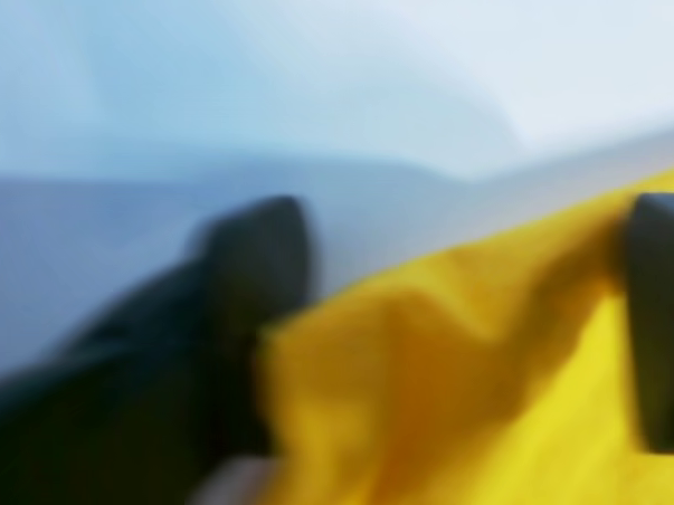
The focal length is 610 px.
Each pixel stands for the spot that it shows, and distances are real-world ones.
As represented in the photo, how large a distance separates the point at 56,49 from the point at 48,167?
2.2 cm

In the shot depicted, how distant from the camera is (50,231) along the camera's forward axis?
12.6 centimetres

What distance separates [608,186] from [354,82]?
6.2 cm

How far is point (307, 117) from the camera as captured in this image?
130mm

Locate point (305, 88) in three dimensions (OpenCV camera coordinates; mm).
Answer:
(-5, -33, 131)

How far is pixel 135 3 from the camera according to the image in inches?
5.09

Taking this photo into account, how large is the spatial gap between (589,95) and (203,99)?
0.273 ft

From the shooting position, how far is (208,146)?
0.423 ft

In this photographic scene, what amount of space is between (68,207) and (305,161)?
43mm

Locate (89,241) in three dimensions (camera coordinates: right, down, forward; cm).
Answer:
(-4.4, -0.2, 12.6)

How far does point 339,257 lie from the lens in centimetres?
12.9

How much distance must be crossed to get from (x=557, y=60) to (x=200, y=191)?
0.082m

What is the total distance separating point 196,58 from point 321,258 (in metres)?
0.046

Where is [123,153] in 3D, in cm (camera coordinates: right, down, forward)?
(-3.9, -1.8, 12.8)

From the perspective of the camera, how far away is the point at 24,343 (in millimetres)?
126

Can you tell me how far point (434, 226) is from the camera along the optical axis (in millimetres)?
131

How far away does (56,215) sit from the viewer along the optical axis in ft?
0.415

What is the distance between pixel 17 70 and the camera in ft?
0.419
